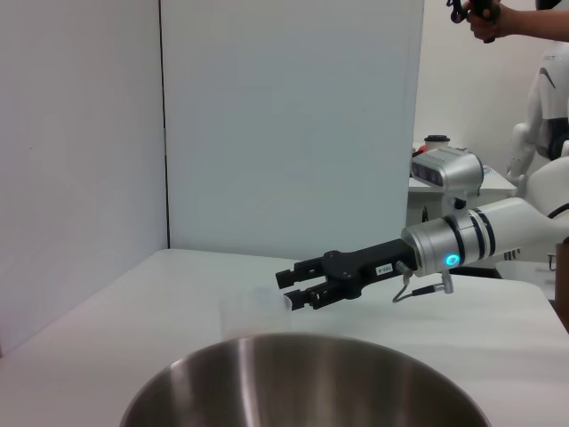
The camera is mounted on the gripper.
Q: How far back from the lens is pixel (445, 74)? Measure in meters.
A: It's 2.444 meters away.
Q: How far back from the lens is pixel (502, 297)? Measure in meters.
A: It's 0.726 meters away.
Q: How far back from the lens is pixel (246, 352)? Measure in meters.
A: It's 0.398 meters away.
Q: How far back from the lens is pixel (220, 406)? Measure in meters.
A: It's 0.377 meters away.
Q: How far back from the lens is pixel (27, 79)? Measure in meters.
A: It's 0.568 meters away.
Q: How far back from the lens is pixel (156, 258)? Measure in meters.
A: It's 0.876 meters away.
